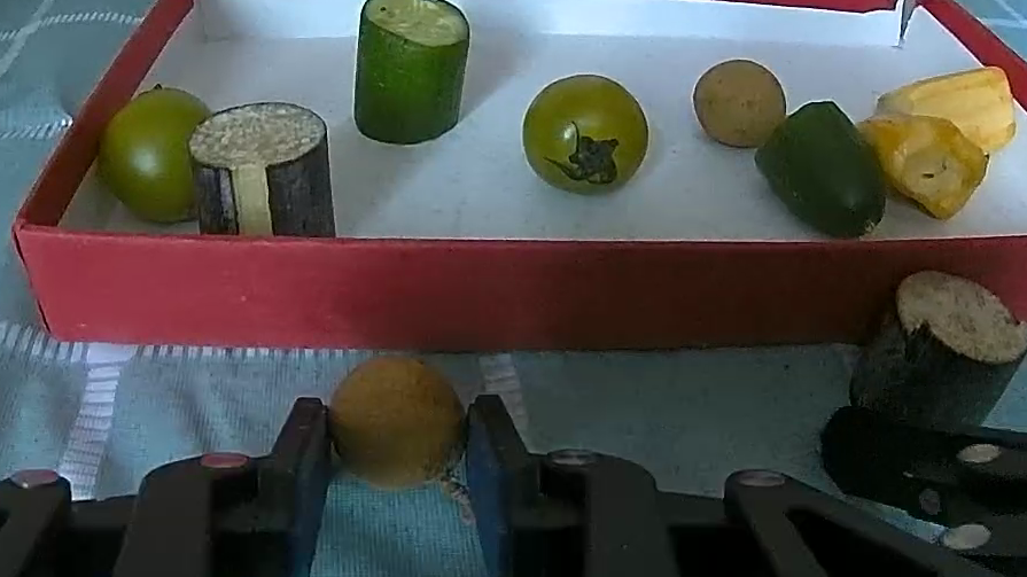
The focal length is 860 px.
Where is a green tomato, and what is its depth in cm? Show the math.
Position in the image: (586, 127)
Edge pixels: (522, 133), (648, 133)
Size in the image = 648 − 522 = 126 px
Real size ≈ 3.5 cm
Distance = focal length × real size / size in the image = 860 × 3.5 / 126 = 23.9 cm
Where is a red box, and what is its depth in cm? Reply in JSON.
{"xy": [102, 287], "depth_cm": 18.2}
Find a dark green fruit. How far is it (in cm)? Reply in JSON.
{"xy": [822, 169], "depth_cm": 22.0}
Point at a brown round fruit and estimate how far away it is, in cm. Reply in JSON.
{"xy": [739, 101], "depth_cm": 25.5}
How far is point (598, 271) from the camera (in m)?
0.18
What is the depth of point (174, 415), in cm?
17.9
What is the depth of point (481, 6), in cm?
33.6
